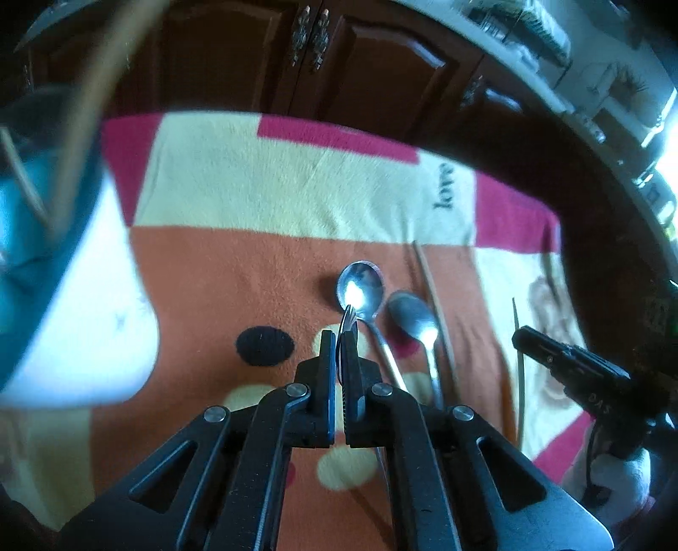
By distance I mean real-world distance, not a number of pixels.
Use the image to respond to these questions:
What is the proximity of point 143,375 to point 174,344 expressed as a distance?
31 mm

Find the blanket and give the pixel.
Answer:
[263,271]

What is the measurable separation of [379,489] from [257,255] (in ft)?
0.617

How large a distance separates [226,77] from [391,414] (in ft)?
2.126

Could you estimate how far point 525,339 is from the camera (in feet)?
0.531

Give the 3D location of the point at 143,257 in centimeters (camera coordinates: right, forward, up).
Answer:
(-14.4, 15.8, 1.5)

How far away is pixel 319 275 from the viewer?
0.197 m

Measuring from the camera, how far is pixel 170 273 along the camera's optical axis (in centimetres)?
16.1

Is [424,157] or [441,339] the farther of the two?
[424,157]

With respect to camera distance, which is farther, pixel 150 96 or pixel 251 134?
pixel 150 96

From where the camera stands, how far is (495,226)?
10.99 inches

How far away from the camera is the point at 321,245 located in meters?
0.210

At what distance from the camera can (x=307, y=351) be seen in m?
0.166

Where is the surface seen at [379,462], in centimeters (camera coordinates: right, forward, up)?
(2.9, 13.8, -12.1)

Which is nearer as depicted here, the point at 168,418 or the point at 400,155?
the point at 168,418

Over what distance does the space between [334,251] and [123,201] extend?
0.624 ft

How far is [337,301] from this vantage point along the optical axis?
0.190 m

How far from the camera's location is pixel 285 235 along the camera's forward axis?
204 mm
